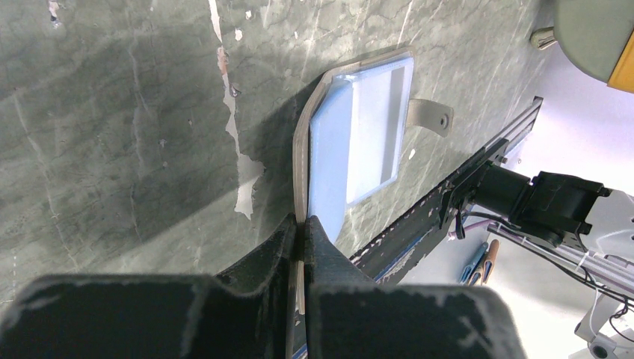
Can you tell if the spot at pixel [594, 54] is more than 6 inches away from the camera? yep
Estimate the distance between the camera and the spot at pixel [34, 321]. 1.2 inches
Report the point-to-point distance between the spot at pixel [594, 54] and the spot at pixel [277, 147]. 15.9 inches
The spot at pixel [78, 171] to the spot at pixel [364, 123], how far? 5.9 inches
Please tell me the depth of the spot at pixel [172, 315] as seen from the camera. 1.3 inches
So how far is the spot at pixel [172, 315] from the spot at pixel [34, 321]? 0.5 inches
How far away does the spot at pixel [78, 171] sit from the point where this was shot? 4.2 inches
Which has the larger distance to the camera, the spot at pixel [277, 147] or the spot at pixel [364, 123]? the spot at pixel [364, 123]
